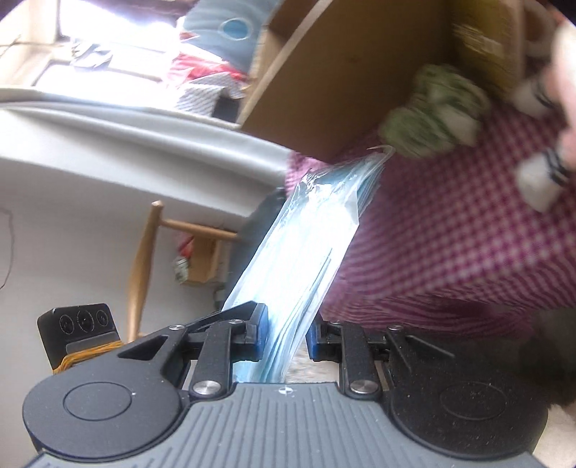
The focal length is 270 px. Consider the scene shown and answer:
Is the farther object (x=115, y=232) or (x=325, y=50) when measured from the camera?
(x=115, y=232)

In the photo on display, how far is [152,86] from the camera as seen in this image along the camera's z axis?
184.7 cm

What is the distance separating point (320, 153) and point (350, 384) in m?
0.243

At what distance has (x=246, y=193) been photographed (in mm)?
1243

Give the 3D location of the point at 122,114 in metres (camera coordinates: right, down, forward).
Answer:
(-0.762, -0.610, 0.959)

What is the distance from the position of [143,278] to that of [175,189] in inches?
19.10

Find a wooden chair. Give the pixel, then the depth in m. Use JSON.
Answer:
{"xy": [143, 259], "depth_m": 0.752}

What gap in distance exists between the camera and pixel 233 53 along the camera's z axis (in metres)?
1.570

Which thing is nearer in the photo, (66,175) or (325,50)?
(325,50)

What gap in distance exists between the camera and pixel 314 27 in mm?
135

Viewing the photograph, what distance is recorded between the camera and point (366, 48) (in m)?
0.146

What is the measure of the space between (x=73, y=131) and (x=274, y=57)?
3.859ft

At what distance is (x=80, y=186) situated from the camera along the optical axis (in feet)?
3.130

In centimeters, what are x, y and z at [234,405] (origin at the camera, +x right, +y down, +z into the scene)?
(-1.3, 3.8, 5.5)

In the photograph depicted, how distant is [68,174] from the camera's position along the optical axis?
86.5cm

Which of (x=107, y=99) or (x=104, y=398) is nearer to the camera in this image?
(x=104, y=398)

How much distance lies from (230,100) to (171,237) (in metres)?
0.863

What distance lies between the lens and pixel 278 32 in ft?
1.085
